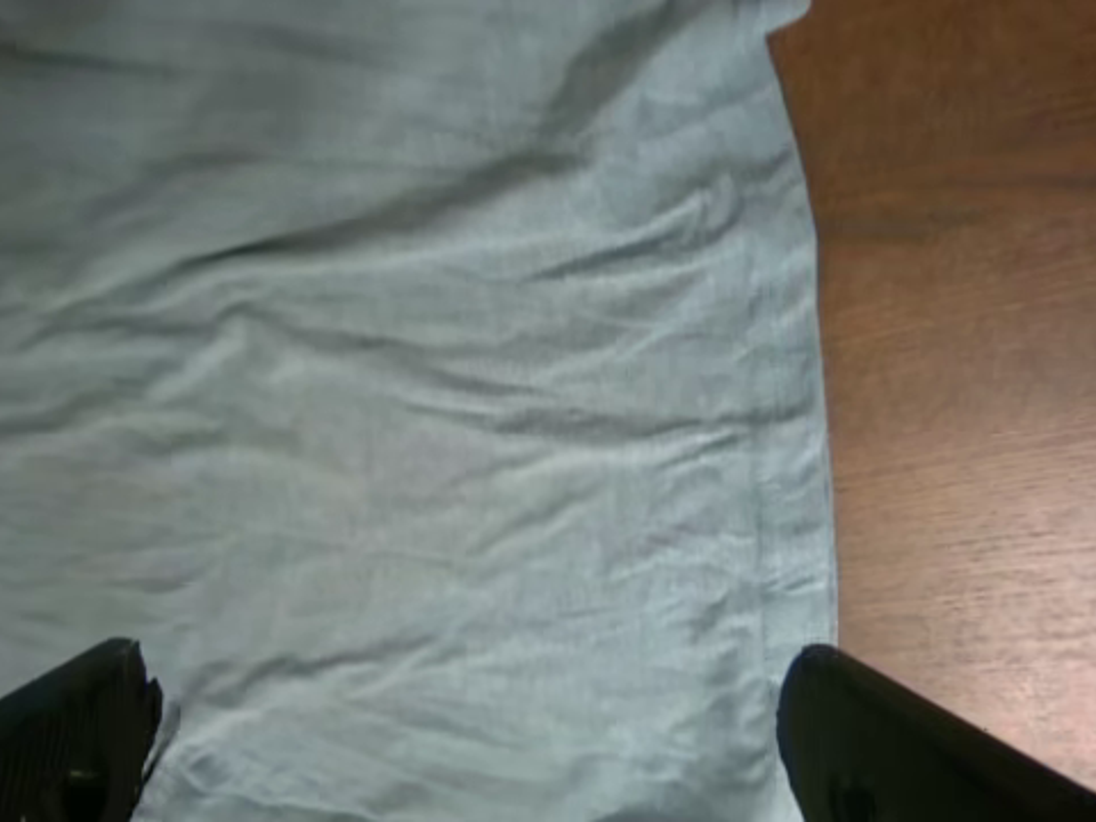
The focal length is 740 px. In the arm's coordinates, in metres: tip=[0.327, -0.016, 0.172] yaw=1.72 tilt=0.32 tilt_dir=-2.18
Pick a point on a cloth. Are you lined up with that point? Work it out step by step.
Cloth: pixel (281, 368)
Going straight down, the gripper lands at: (589, 403)
Offset right in the picture ≈ -0.123 m
Offset up in the picture ≈ 0.007 m
Picture right, in the arm's axes = (cos(yaw), sin(yaw)) = (cos(1.72), sin(1.72)) = (-0.149, 0.989)
Picture up, in the arm's axes = (-sin(yaw), cos(yaw)) = (-0.989, -0.149)
Move = offset right · picture right + offset up · picture up = -0.123 · (-0.149, 0.989) + 0.007 · (-0.989, -0.149) = (0.011, -0.123) m
Target = tip + move = (0.327, -0.016) + (0.011, -0.123) = (0.338, -0.139) m
Length of the move = √(0.011² + (-0.123)²) = 0.123 m
Lined up (within 0.02 m)? 0.123 ≥ 0.02, so no
